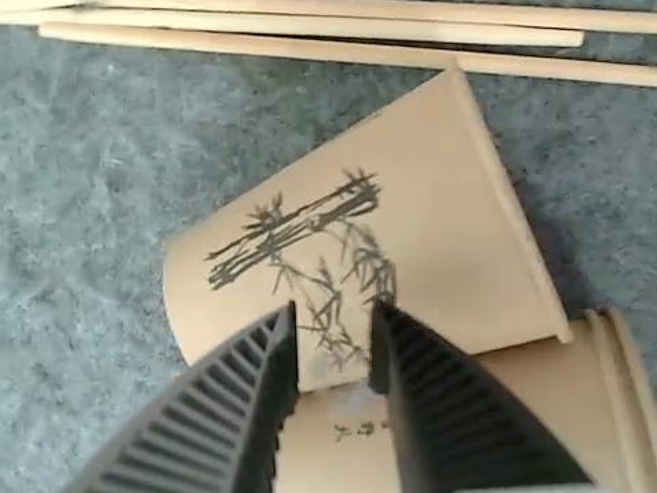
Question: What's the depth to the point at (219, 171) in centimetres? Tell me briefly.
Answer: Close to 20.2 centimetres.

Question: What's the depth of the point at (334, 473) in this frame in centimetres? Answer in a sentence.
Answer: I'd estimate 16.5 centimetres.

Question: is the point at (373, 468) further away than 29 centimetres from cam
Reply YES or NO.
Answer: NO

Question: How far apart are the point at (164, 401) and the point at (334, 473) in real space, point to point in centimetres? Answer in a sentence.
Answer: I get 7.8 centimetres.

